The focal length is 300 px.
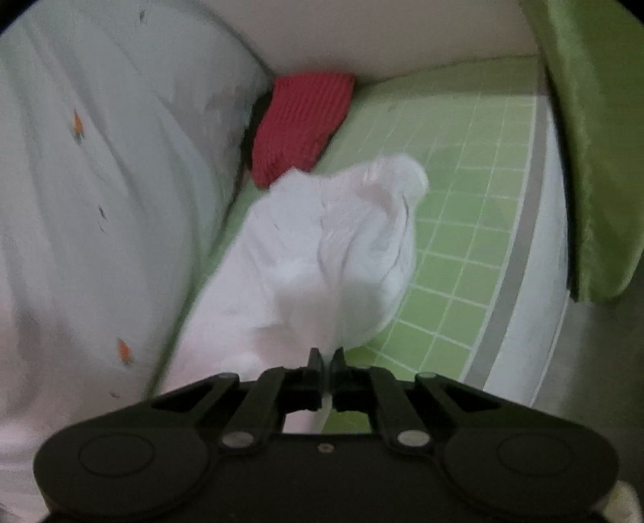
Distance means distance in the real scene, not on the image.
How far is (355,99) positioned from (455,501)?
2.074 feet

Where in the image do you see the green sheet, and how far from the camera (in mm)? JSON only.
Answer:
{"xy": [463, 249], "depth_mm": 269}

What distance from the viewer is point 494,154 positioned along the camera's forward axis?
0.277m

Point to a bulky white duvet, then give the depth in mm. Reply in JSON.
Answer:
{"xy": [100, 181], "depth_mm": 422}

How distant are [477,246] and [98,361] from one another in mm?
661

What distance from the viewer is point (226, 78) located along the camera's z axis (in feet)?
1.747

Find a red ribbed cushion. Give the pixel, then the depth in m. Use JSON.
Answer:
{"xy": [301, 125], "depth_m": 0.510}

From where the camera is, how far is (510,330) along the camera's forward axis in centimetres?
21.7

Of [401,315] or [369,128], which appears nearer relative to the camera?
[401,315]

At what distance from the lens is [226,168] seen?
628mm

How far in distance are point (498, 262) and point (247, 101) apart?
25.64 inches

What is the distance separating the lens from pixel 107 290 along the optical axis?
46.5cm

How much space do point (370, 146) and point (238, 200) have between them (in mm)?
403

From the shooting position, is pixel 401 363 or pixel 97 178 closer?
pixel 401 363

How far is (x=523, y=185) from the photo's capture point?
0.243 m

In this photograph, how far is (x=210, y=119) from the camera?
1.802 ft

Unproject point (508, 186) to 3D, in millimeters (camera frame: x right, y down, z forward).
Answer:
(182, -95, 254)

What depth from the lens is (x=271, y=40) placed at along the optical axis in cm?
49.6

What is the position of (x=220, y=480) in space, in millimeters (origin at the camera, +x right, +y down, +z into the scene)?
(-19, 36, 42)

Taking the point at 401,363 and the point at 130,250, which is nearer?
the point at 401,363
